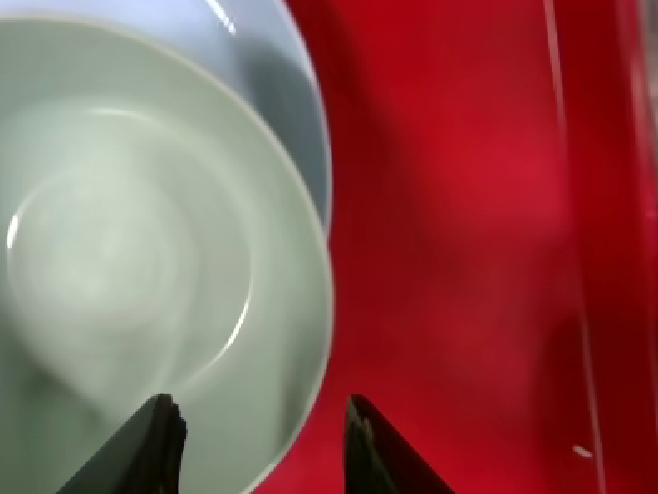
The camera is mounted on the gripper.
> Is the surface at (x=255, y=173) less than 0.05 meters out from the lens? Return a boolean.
false
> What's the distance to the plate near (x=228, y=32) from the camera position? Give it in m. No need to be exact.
0.14 meters
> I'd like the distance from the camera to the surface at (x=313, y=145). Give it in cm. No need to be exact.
14 centimeters
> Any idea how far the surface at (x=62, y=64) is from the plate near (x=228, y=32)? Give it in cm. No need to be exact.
4 centimeters
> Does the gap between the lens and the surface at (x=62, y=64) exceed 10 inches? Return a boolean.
false
